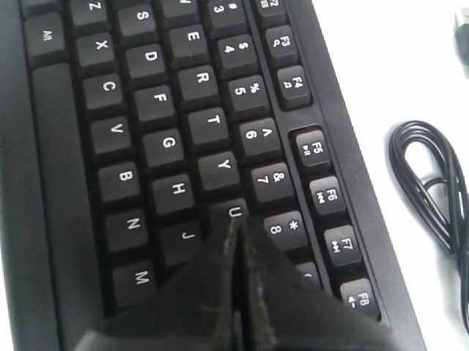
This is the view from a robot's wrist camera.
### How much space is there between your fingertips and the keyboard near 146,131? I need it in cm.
6.3

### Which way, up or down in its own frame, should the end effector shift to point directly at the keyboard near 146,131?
up

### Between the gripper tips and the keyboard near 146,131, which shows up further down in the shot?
the gripper tips

